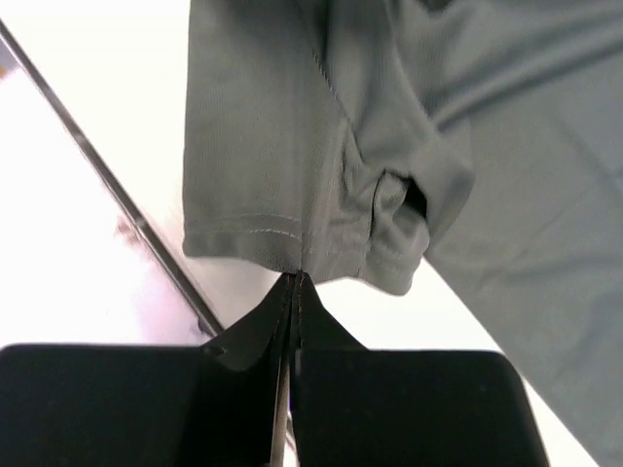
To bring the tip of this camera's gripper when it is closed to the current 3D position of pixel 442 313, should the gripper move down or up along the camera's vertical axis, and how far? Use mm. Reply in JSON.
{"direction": "down", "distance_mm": 24}

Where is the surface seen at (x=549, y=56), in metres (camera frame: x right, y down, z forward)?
(0.114, -0.087, 0.180)

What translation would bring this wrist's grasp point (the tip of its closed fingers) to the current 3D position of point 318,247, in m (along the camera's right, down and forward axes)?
(0.010, -0.012, 0.040)

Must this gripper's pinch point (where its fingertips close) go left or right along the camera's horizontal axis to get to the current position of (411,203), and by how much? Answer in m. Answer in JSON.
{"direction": "right", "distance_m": 0.056}

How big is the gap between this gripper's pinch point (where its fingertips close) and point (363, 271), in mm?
60

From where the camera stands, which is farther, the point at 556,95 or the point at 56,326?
the point at 56,326

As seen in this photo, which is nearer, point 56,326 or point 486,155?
point 486,155

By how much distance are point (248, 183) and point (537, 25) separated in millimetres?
156

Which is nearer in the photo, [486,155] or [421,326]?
[486,155]

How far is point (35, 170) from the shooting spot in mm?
194

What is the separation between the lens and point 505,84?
0.183 meters

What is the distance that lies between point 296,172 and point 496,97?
0.105 meters

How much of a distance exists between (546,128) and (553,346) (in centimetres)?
11.9

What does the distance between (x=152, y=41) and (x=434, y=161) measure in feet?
0.487

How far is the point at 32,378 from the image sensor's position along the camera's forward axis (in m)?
0.032

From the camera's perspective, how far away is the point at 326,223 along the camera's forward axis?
18.8 centimetres

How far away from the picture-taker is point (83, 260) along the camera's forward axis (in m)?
0.203

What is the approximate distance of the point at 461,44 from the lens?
0.179 meters

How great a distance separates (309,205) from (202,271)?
0.230 feet

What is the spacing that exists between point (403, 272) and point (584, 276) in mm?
100

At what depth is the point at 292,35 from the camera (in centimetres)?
17.7

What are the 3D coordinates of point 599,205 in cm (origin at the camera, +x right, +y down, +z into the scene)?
(14.9, -1.7, 19.5)

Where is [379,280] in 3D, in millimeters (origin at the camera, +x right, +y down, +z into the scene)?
(35, 22, 201)

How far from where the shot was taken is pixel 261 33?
176 millimetres

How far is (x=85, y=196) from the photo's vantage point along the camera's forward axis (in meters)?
0.196
